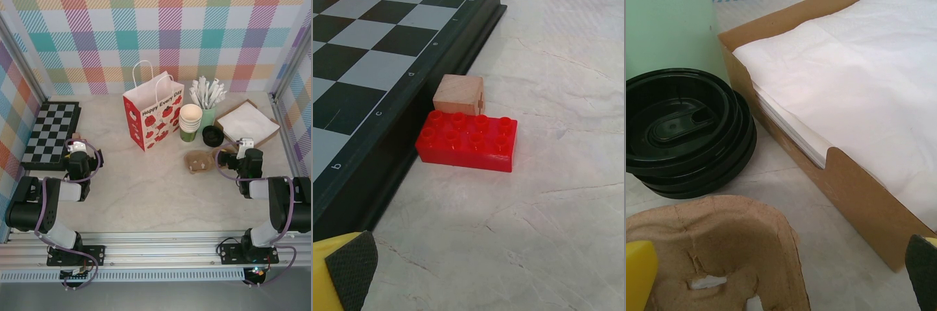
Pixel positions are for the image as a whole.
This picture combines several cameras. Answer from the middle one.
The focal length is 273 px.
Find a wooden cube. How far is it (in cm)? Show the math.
Pixel: (458, 95)
Edges: (435, 93), (484, 96)
Apparent span = √((484 − 435)² + (96 − 93)²) = 49 px
True span ≈ 3.6 cm
Distance = focal length × true span / apparent span = 273 × 3.6 / 49 = 20.1 cm
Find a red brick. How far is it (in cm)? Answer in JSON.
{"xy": [467, 140], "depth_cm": 17.9}
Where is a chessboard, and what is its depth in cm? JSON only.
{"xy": [359, 61], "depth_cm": 19.7}
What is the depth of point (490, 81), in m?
0.246
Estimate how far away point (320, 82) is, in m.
0.183
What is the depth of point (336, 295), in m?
0.074
